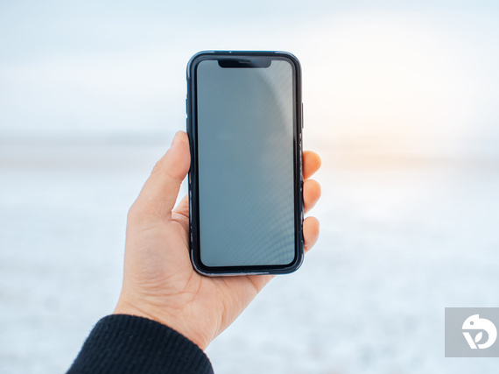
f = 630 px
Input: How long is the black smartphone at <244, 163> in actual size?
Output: 6.0 inches
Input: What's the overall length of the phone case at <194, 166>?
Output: 6.0 inches
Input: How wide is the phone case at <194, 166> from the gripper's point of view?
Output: 3.0 inches
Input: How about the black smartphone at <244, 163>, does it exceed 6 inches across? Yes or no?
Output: No
